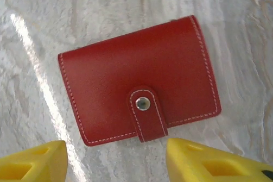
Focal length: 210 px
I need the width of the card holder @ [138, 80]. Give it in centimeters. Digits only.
10.4
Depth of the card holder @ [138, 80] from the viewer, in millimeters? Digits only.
151
